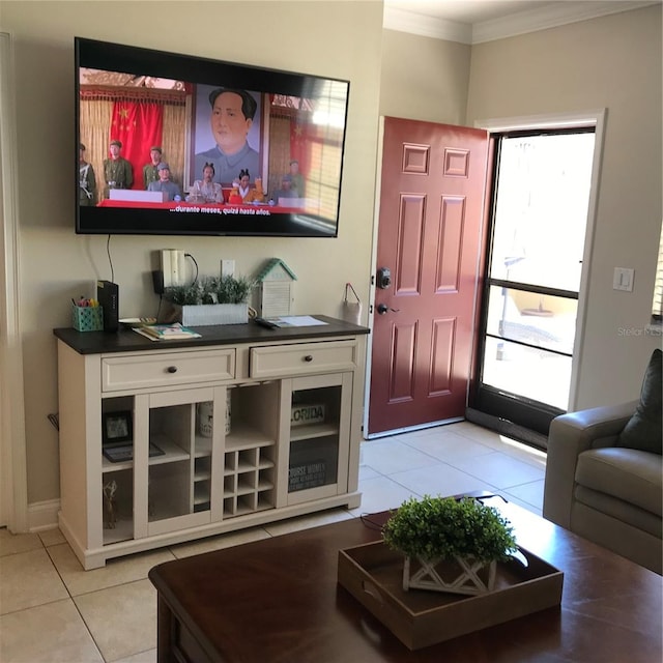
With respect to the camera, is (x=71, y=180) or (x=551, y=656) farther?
(x=71, y=180)

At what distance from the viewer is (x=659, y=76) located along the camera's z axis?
359 cm

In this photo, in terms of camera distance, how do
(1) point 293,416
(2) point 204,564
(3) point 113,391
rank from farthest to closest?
1. (1) point 293,416
2. (3) point 113,391
3. (2) point 204,564

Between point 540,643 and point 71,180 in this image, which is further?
point 71,180

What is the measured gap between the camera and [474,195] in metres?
4.60

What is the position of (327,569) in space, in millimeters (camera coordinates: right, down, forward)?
(-9, 615, 1897)

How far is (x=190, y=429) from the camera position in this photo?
2969 mm

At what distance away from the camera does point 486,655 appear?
1552 millimetres

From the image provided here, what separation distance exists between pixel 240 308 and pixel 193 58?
41.6 inches

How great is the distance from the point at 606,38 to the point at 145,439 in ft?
10.1

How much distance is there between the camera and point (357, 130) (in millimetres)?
3627

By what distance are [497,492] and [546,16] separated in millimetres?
2624

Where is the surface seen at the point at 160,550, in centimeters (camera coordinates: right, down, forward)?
(-69, 89, 297)

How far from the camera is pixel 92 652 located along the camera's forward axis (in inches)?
91.5

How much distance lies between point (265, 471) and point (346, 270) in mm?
1113

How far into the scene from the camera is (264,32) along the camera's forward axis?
3281 millimetres

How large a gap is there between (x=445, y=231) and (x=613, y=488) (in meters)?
2.11

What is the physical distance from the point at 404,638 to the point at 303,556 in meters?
0.45

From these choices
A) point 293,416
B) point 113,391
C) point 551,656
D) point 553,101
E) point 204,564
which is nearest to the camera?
point 551,656

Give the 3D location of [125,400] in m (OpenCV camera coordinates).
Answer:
(-0.80, 0.27, 2.87)

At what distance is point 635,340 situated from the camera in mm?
3764

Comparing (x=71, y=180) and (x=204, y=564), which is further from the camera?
(x=71, y=180)

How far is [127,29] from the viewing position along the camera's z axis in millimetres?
2955
